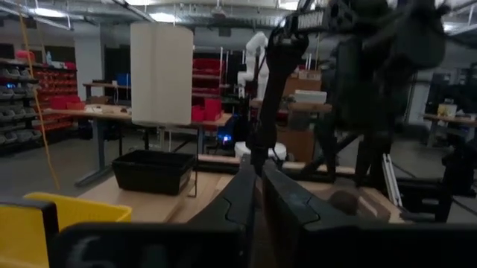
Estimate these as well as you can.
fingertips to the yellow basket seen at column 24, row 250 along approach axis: 5.9 centimeters
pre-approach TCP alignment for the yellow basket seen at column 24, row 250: 19.2 centimeters left / 10.3 centimeters down
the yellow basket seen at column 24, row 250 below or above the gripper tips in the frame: below
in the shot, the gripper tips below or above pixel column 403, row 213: above
